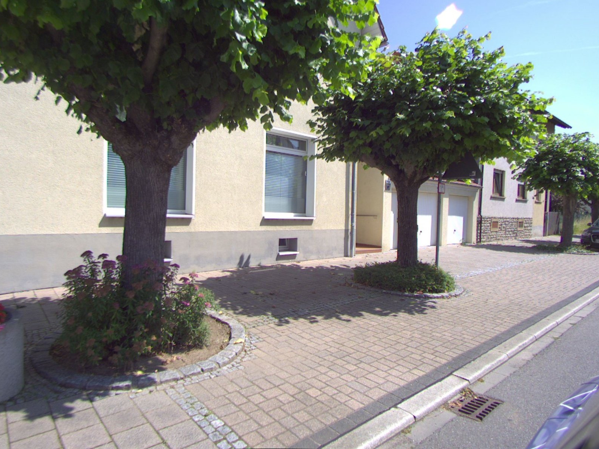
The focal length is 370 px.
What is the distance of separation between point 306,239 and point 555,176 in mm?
11583

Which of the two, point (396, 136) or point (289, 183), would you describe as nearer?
point (396, 136)

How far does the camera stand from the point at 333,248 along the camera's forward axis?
10.8m

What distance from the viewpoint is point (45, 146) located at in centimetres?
581

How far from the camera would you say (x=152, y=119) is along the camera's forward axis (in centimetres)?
366

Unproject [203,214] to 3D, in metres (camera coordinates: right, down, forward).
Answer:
(-2.08, -0.20, 7.92)

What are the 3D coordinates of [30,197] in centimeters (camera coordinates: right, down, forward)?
(-435, -42, 573)

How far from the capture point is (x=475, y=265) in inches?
423

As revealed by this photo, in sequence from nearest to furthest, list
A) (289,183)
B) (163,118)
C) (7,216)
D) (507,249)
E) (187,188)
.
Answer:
(163,118) → (7,216) → (187,188) → (289,183) → (507,249)

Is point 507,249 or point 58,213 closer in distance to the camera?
point 58,213

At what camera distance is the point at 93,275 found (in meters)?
3.60

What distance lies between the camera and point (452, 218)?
16.9 metres

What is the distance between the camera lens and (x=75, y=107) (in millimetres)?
3385

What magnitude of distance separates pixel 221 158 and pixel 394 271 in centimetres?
431

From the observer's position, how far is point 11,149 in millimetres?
5513

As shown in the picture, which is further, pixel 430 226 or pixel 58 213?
pixel 430 226

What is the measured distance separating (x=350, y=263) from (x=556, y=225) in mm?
23979

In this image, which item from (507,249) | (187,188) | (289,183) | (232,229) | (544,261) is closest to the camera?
(187,188)

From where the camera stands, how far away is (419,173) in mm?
7352

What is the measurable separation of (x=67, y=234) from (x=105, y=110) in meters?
3.71

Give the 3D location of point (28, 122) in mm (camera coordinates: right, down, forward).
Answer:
(-4355, -1570, 5666)

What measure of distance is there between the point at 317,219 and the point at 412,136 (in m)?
4.26

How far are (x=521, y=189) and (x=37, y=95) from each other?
24.5 m
